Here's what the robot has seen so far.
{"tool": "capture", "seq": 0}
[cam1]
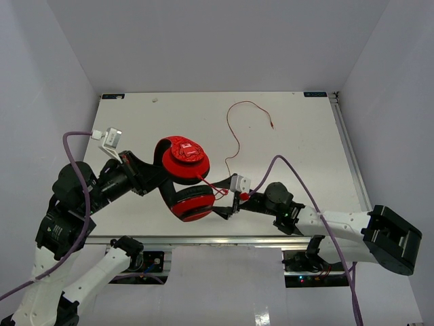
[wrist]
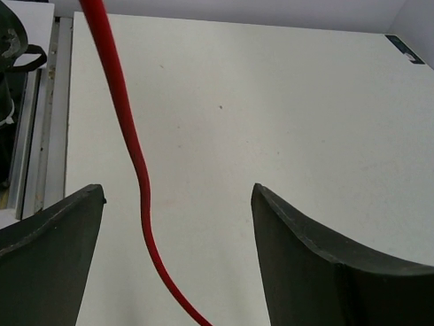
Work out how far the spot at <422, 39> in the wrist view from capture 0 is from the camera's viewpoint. 75.4 centimeters
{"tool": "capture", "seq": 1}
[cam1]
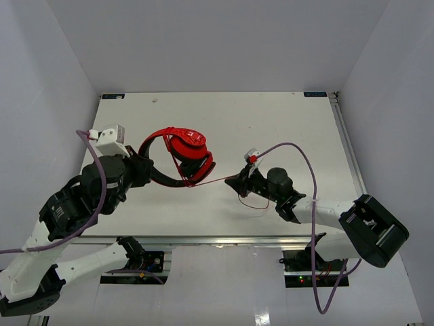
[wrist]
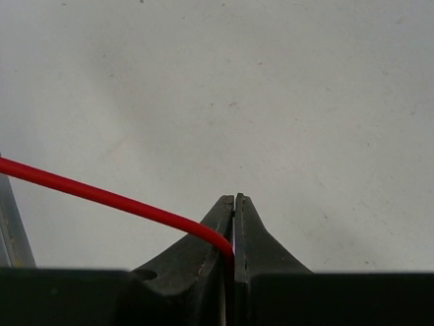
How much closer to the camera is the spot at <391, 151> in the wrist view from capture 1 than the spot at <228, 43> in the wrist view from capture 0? 37.1 centimeters
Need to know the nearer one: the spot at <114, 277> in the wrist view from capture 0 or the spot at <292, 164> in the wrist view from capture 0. The spot at <114, 277> in the wrist view from capture 0
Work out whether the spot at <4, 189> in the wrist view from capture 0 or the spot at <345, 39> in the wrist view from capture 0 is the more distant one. The spot at <345, 39> in the wrist view from capture 0
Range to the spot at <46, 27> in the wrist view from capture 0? 53.0 centimeters
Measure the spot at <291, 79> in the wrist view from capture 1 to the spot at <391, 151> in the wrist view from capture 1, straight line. 10.2 centimeters
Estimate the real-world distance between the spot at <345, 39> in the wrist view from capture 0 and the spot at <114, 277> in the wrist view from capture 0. 66.3 centimeters
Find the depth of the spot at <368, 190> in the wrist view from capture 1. 24.6 centimeters
